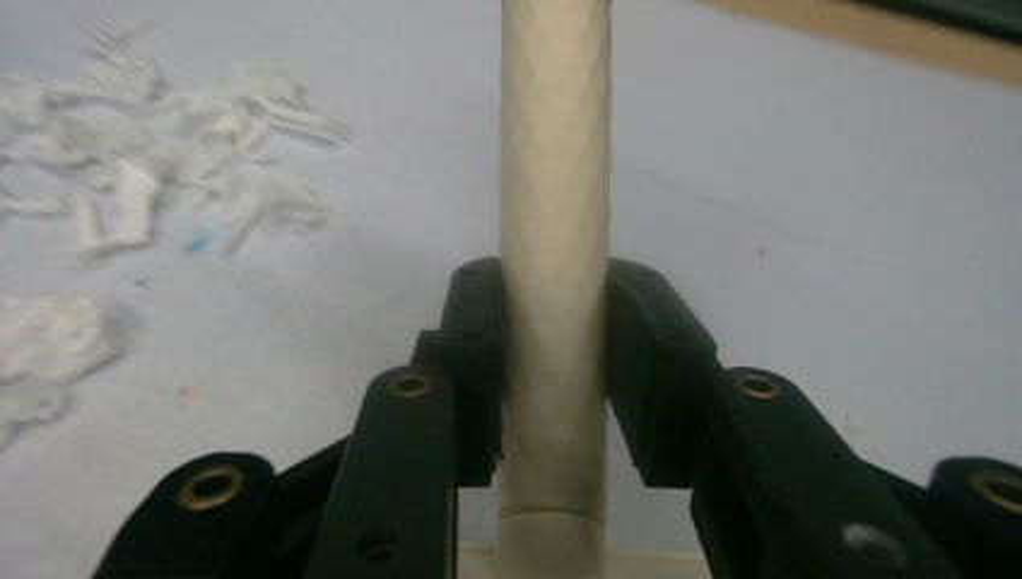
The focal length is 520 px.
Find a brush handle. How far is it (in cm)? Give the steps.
Location: (555, 182)
Edges: (508, 288), (604, 290)
Size in the image = √((604 − 508)² + (290 − 288)²) = 96 px
Actual size ≈ 1.8 cm
Depth = focal length × actual size ÷ size in the image = 520 × 1.8 ÷ 96 = 9.8 cm
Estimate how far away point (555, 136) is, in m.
0.094
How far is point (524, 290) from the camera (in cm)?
9.6
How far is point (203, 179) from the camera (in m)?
0.206
